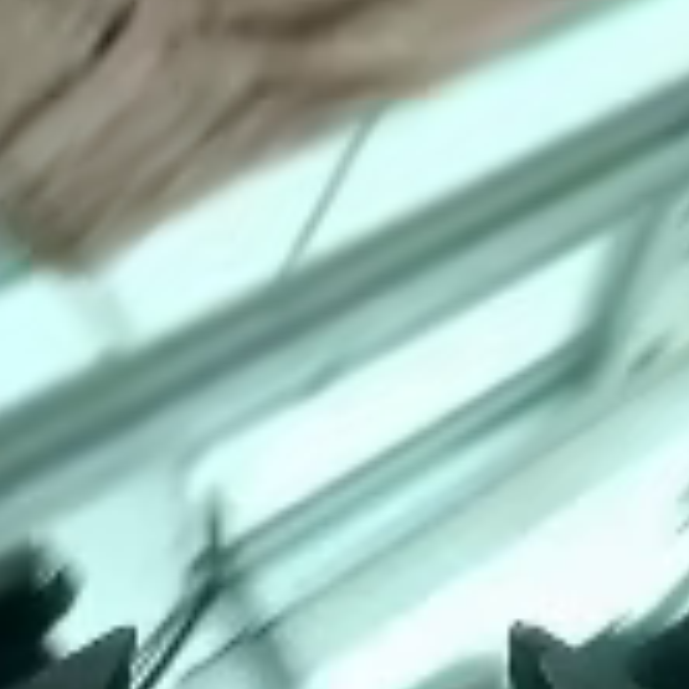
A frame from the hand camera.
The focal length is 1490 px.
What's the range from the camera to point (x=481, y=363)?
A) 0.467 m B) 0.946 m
A
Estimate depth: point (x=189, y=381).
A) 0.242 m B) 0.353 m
B
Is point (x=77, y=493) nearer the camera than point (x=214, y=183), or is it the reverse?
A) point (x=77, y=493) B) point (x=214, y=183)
B
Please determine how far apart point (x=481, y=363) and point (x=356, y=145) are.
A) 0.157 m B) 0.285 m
A
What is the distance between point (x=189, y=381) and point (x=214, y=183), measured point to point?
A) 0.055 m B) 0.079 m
B
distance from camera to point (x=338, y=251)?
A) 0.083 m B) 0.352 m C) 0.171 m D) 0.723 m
B
